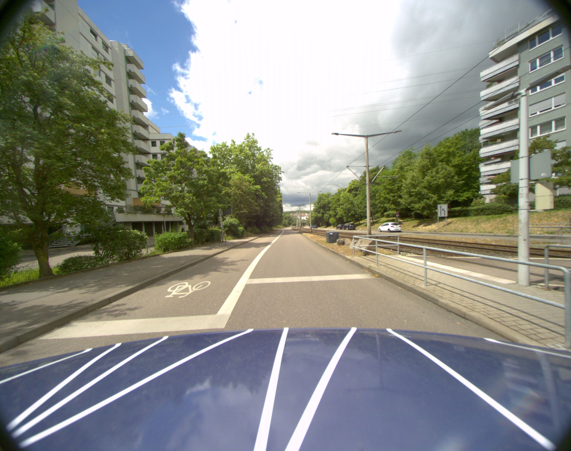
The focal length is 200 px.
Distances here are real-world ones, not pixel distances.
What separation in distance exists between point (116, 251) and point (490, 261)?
47.4 feet

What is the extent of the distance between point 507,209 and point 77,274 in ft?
121

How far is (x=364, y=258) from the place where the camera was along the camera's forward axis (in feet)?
28.6

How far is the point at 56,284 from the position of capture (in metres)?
6.04

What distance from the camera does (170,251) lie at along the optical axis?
13246mm

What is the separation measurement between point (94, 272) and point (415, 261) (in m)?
12.1

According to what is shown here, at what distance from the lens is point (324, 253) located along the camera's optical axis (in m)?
11.5

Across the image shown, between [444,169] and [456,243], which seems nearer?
[456,243]

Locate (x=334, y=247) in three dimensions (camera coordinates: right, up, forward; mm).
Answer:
(3019, -1248, 12663)

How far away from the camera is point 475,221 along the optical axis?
22.2m

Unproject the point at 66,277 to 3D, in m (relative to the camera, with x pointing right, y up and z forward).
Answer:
(-8.19, -1.84, 7.45)

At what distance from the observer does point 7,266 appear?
5.31 m

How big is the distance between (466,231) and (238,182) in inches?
1123

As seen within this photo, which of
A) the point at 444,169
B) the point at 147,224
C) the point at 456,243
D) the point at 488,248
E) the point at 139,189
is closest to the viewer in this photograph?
the point at 488,248

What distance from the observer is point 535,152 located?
2566cm

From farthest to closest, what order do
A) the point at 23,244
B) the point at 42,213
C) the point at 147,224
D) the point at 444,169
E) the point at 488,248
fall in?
the point at 147,224, the point at 444,169, the point at 488,248, the point at 42,213, the point at 23,244

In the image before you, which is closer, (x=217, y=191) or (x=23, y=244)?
(x=23, y=244)

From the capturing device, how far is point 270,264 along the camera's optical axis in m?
8.80

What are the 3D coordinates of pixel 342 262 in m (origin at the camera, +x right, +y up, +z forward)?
(2.43, -1.50, 8.69)

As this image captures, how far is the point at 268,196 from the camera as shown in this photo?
38.7 metres

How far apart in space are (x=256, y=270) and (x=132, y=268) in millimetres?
5154

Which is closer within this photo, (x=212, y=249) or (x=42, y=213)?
(x=42, y=213)

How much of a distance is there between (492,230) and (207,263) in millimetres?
25012
